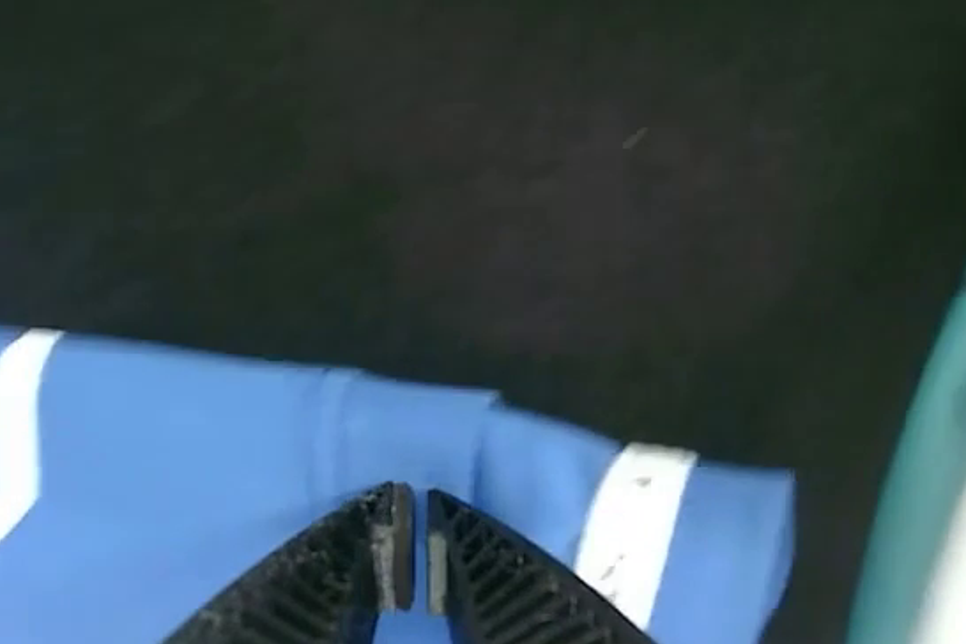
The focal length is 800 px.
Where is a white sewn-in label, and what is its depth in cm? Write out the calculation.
Location: (632, 515)
Endpoints: (588, 517), (670, 541)
Apparent span = √((670 - 588)² + (541 - 517)²) = 85 px
Physical span ≈ 1.4 cm
Depth = focal length · physical span / apparent span = 800 · 1.4 / 85 = 13.2 cm
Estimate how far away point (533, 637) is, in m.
0.096
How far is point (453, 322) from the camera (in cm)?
14.6
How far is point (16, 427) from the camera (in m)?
0.132
